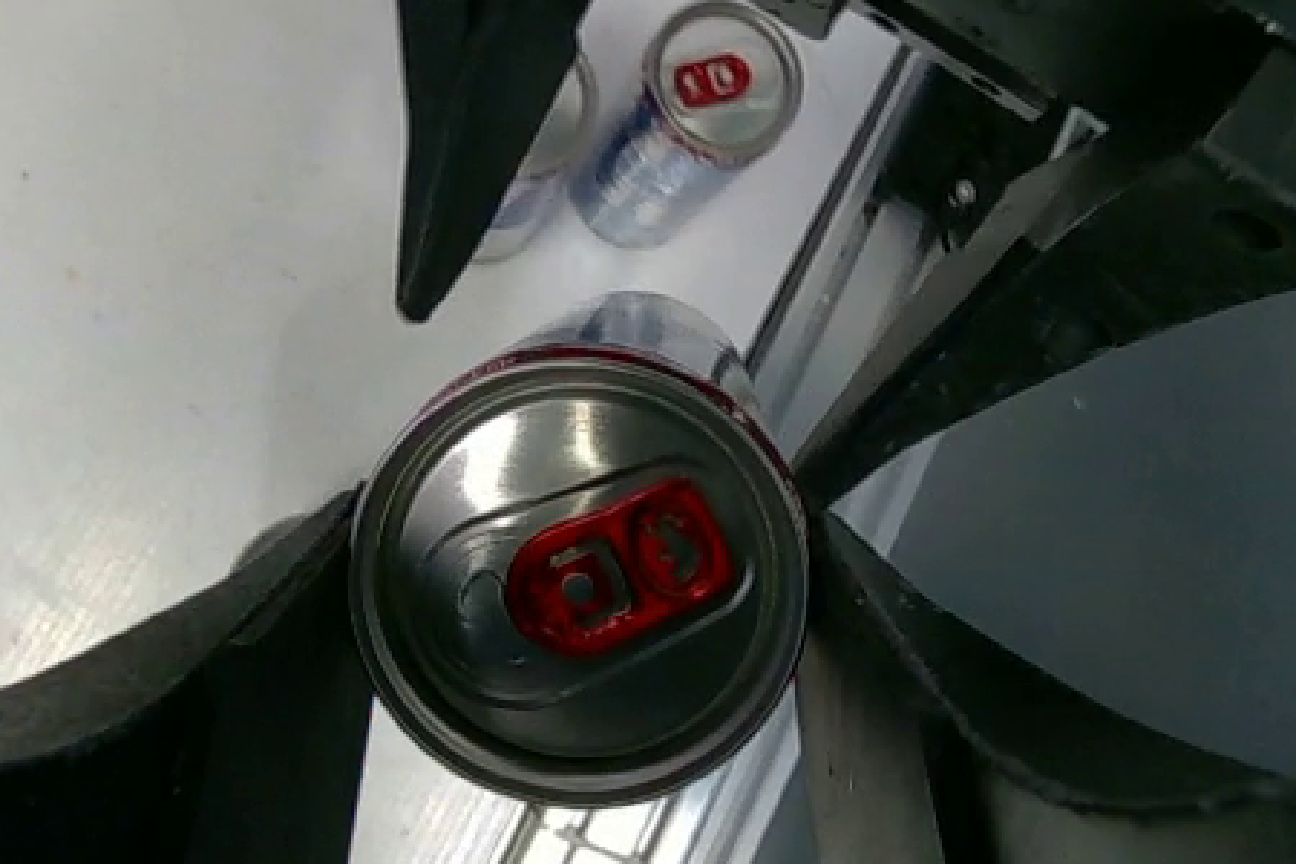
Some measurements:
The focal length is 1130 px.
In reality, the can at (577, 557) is 51 millimeters wide.
